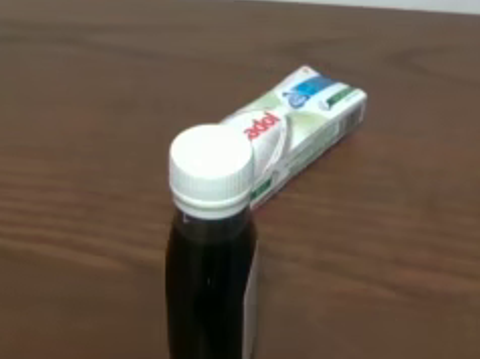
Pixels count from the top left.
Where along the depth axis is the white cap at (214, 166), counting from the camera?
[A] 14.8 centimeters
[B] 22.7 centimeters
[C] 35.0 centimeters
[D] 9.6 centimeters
[B] 22.7 centimeters
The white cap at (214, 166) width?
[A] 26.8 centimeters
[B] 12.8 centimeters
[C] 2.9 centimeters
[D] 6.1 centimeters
[C] 2.9 centimeters
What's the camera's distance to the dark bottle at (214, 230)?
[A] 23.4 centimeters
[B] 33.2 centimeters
[A] 23.4 centimeters
